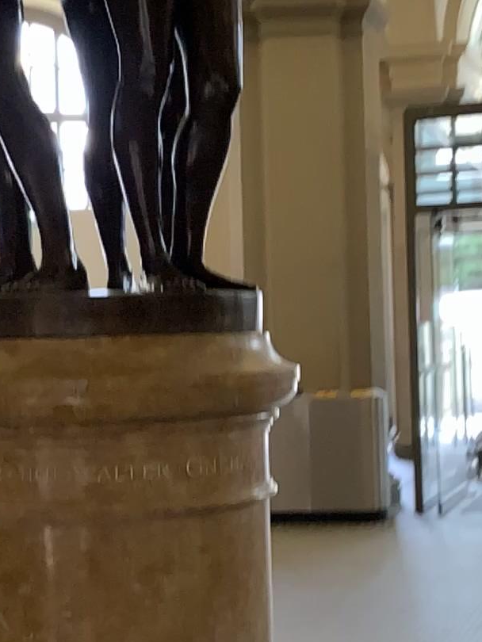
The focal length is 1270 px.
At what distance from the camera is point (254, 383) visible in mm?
1660

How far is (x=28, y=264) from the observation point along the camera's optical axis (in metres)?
1.73

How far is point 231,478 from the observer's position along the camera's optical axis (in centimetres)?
167

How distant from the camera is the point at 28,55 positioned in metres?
1.78

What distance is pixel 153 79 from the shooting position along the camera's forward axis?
5.35 feet

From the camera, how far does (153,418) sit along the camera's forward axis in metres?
1.59

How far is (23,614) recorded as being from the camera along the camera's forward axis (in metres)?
1.60

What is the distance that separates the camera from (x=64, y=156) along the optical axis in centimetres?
178

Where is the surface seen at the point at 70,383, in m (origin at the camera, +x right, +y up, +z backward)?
(-0.21, -0.08, -1.55)

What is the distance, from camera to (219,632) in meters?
1.65
